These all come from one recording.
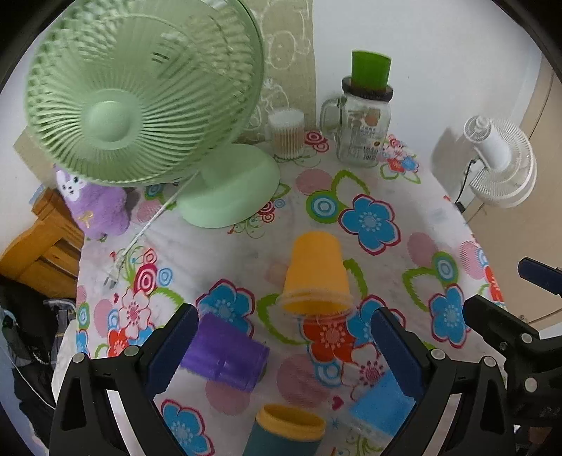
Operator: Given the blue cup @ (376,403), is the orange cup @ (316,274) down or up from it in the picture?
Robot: Up.
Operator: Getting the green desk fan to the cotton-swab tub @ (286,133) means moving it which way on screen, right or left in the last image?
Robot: Right.
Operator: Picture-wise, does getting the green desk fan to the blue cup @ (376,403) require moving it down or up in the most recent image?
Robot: Down.
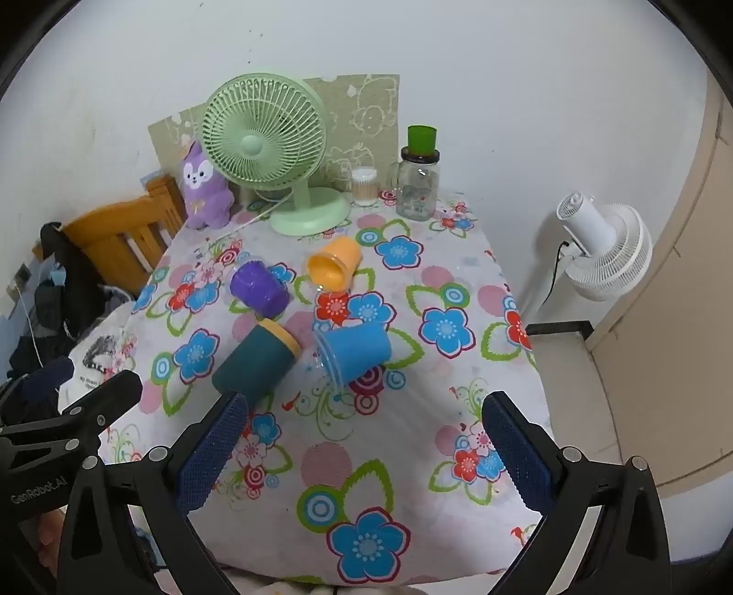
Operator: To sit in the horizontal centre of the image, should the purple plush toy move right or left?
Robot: Right.
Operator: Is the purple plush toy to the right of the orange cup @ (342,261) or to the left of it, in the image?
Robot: Left.
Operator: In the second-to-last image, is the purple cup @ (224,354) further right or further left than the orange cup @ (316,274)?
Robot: Left.
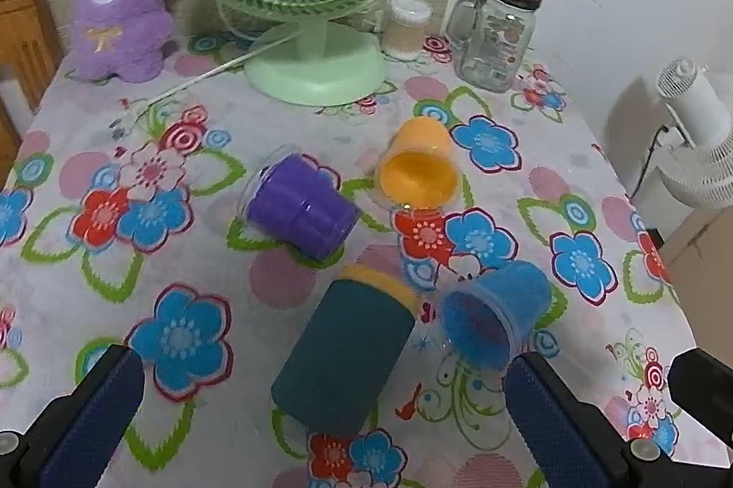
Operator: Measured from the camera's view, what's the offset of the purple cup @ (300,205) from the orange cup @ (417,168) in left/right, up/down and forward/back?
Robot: Left 10.2 cm, down 3.6 cm and back 6.1 cm.
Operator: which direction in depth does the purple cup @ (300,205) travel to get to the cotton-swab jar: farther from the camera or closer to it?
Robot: Farther.
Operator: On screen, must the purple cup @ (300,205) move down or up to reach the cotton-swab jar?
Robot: Up.
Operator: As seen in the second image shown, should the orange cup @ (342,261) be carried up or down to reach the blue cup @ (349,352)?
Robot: Down.
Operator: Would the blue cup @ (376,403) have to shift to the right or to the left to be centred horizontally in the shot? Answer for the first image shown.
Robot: Left.
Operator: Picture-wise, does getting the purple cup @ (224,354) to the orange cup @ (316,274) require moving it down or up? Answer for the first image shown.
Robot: Up.
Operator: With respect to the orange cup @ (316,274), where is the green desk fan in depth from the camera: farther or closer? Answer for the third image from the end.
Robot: Closer.
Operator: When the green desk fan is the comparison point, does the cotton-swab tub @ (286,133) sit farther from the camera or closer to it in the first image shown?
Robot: Farther.
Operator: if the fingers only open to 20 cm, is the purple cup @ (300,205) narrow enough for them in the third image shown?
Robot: Yep.
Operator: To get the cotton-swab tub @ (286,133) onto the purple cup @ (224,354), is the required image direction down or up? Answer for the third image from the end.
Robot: Down.
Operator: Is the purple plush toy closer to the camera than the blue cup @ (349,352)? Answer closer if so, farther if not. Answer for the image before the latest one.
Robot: Farther.
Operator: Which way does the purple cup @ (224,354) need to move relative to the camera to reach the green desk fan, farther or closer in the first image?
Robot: Closer.
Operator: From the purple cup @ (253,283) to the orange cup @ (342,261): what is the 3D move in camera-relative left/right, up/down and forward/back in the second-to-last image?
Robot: Right 12.5 cm, up 3.0 cm and forward 1.3 cm.
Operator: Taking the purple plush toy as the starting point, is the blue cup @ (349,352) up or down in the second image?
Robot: Down.
